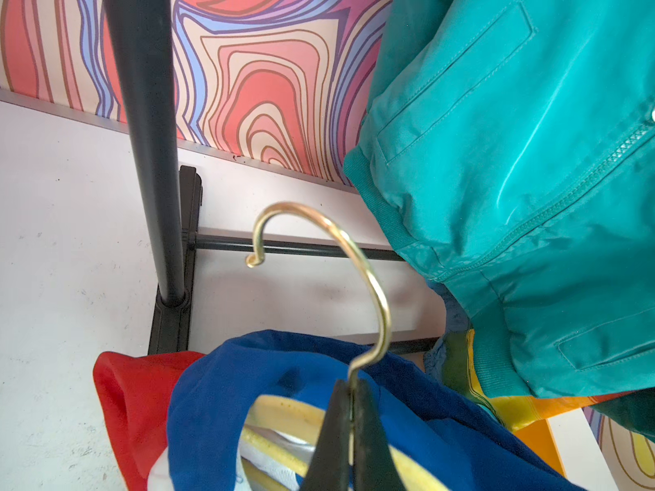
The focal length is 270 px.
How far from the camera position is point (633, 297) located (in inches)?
7.25

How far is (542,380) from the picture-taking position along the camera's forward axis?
21.6 centimetres

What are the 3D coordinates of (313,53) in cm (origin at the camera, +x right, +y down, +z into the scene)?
(-2.0, -27.3, 41.5)

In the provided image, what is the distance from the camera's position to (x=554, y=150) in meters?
0.189

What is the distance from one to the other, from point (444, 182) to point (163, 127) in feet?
0.621

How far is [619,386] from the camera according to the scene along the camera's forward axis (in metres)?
0.185

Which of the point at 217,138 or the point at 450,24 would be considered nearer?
the point at 450,24

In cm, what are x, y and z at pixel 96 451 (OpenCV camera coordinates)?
(-21.5, 18.1, 27.7)

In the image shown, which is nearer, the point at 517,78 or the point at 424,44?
the point at 517,78

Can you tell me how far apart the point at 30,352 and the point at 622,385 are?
51.6 centimetres

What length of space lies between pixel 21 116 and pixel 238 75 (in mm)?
292

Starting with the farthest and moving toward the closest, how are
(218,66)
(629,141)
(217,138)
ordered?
(217,138) → (218,66) → (629,141)

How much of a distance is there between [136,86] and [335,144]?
0.450 metres

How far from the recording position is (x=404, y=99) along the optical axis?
182 mm

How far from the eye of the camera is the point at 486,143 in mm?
186

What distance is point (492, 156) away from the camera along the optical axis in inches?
7.45

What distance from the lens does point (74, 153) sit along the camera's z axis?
1.338 feet

